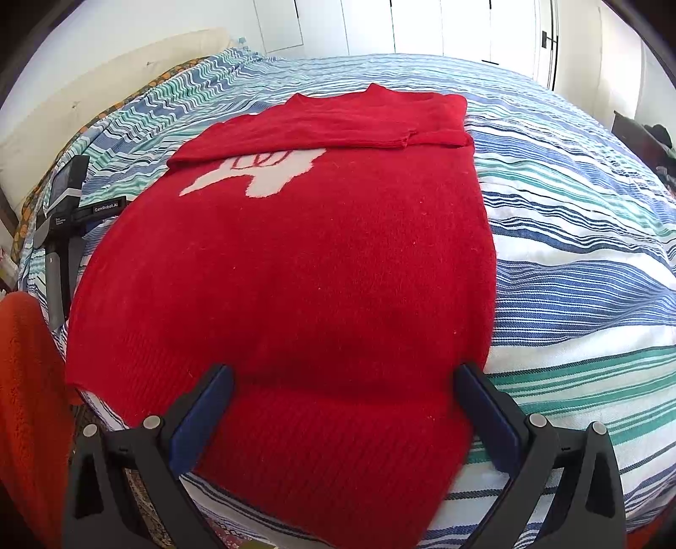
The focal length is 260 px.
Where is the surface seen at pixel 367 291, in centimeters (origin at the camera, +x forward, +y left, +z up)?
(10.6, -1.1, -0.1)

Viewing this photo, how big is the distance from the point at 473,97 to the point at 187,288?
0.48m

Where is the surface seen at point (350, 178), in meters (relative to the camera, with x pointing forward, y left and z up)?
(0.162, -0.006, 0.074)

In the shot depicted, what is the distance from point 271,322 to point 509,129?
336 mm

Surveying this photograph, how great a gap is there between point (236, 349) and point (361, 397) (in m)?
0.06

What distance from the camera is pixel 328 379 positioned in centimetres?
9.3

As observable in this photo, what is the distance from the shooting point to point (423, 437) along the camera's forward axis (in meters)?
0.08

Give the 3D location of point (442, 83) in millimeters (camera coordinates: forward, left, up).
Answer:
(389, -213, 432)

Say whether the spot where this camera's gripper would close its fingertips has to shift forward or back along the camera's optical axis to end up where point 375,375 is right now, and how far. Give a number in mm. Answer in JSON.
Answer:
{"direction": "back", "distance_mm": 38}

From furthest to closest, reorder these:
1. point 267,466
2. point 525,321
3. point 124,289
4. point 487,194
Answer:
point 487,194, point 124,289, point 525,321, point 267,466

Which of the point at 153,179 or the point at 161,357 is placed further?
the point at 153,179

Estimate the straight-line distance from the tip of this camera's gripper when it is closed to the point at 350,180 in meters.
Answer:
0.11

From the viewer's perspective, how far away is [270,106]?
0.40m

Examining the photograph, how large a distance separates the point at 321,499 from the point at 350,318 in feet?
0.23

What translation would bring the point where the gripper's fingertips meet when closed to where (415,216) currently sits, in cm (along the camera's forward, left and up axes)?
(0.3, -3.9, 7.5)

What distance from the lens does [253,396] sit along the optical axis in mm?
92

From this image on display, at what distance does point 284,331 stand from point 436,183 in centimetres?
13.1

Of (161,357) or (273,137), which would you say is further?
(273,137)

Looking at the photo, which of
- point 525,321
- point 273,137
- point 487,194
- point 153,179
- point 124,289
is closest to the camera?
point 525,321

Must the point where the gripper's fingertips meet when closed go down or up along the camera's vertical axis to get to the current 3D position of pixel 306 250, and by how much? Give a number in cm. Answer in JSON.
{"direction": "up", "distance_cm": 5.5}

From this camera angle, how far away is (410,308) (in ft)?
0.33

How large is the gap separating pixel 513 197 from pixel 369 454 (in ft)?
0.58

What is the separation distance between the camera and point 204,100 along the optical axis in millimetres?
686

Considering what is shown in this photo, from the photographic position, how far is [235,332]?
105mm

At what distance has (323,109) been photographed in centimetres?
30.4

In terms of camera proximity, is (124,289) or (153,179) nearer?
(124,289)

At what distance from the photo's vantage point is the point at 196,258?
5.05 inches
